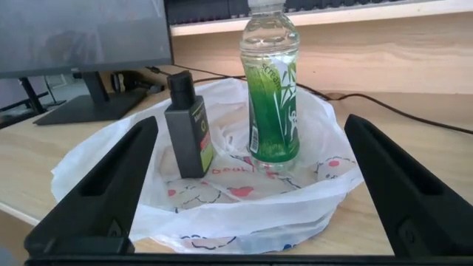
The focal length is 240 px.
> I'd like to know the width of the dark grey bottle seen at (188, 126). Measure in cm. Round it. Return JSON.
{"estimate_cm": 6}
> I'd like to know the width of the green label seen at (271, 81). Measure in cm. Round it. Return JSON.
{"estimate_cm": 6}
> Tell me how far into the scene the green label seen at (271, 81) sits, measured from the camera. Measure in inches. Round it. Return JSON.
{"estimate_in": 11}
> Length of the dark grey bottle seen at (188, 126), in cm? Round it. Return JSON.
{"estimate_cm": 14}
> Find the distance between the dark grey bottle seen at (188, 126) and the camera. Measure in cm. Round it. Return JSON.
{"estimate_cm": 30}
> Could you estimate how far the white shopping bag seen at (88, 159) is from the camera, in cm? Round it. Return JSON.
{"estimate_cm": 27}
